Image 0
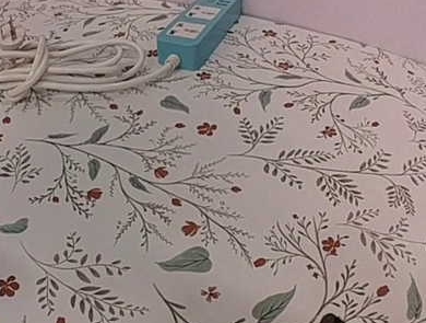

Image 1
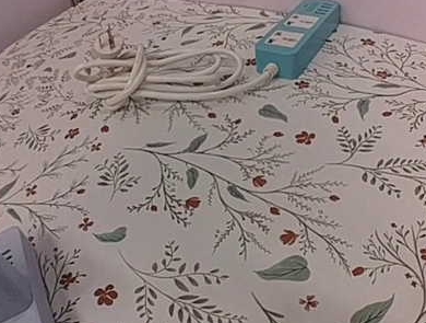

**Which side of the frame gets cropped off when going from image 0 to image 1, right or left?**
Right.

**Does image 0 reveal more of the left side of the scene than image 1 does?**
No.

